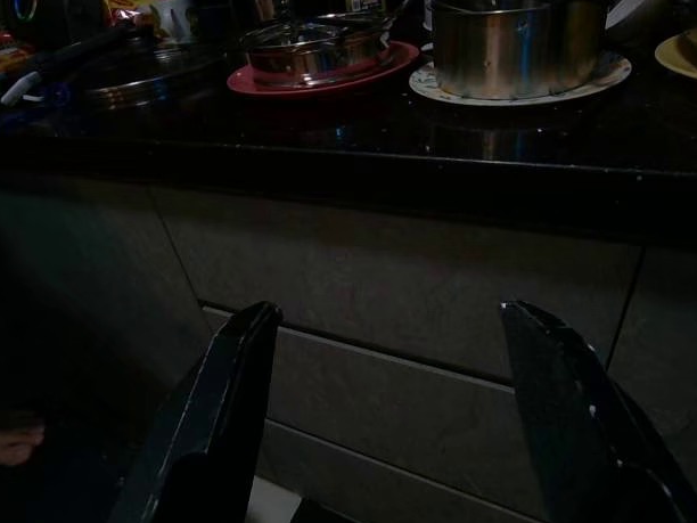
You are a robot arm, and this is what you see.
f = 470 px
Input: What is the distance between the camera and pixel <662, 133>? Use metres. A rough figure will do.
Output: Around 0.29 metres.
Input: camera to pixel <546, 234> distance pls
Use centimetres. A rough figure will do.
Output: Maybe 33 centimetres.
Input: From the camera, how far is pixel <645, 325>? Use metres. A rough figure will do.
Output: Roughly 0.33 metres.
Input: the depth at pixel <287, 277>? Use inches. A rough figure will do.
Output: It's 20 inches away.
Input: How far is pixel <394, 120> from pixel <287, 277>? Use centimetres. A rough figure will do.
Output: Close to 20 centimetres.
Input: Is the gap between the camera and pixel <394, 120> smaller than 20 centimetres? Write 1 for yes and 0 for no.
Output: 0
